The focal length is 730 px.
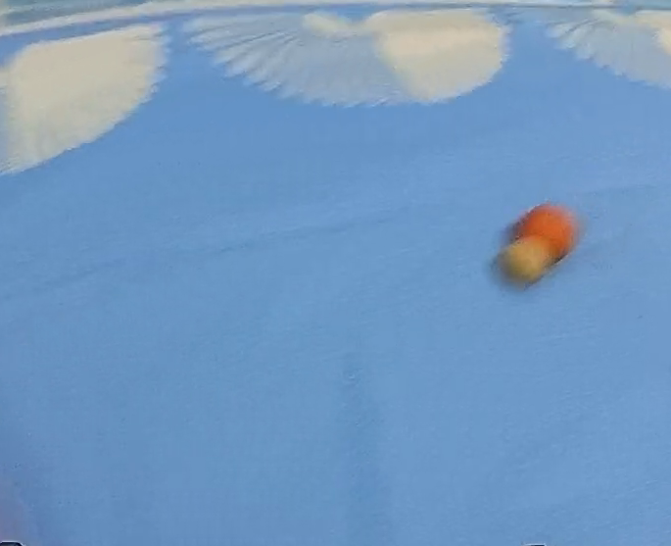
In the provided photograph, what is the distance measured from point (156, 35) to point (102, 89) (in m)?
0.077

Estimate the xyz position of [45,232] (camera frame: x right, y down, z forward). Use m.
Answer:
(-0.180, -0.029, 0.430)

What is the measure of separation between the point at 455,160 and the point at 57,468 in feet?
1.079

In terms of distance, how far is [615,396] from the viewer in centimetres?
37.5

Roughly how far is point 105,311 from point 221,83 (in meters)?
0.230

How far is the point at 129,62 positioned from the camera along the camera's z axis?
0.551 metres

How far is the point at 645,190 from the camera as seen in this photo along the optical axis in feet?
1.641

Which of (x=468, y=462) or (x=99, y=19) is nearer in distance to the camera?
(x=468, y=462)

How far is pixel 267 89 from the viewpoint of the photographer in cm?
54.2

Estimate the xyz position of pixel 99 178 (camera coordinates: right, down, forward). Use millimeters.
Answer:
(-155, -65, 466)

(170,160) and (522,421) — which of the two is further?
(170,160)

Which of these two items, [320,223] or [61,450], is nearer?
[61,450]

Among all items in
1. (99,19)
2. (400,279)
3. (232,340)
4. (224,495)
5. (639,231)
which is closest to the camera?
(224,495)

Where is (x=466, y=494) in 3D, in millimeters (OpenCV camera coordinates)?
(63, 103, 329)

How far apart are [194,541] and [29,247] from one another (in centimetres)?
22.0

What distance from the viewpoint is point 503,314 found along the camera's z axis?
16.11 inches

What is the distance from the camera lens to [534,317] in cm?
41.0

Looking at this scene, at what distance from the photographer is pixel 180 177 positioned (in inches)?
18.54

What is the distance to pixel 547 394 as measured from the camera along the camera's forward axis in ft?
1.226

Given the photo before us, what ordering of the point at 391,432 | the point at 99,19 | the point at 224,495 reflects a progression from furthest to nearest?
the point at 99,19 → the point at 391,432 → the point at 224,495

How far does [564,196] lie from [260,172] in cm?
20.7

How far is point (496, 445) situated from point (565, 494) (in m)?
0.043

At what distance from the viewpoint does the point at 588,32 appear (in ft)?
2.150
